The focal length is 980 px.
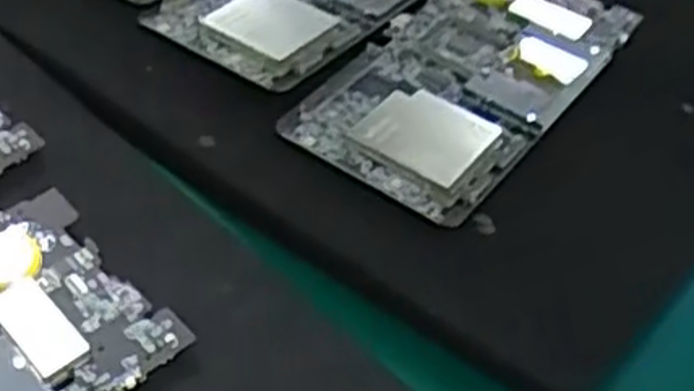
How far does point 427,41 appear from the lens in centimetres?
38.1

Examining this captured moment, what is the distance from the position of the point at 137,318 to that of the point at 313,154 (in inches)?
4.01

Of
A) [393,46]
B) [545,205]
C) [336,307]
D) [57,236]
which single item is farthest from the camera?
[393,46]

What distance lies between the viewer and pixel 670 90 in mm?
387

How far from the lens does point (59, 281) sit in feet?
0.85

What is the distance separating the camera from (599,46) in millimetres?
392

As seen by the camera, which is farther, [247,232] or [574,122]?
[574,122]

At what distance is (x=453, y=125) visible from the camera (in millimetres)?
342

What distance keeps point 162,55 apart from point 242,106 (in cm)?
3.9

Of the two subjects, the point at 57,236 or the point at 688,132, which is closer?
the point at 57,236

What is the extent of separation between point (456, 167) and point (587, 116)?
0.06 metres

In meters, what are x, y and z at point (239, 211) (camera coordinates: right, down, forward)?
(-0.035, 0.005, 0.318)

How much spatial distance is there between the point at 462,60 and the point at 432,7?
32mm

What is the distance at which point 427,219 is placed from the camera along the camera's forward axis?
32.1cm

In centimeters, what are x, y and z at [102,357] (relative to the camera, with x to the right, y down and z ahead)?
(-6.3, 4.2, 24.7)

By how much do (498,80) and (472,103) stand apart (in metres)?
0.02

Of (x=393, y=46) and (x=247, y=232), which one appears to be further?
(x=393, y=46)

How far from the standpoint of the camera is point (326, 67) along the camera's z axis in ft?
1.18

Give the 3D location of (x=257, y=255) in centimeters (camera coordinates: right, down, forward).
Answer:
(-2.8, 1.9, 30.5)

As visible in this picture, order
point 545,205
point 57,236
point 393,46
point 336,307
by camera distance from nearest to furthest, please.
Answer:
point 57,236 < point 336,307 < point 545,205 < point 393,46

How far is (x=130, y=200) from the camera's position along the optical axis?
0.29 m

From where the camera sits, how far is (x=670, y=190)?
355mm

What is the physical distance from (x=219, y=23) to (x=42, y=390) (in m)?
0.18
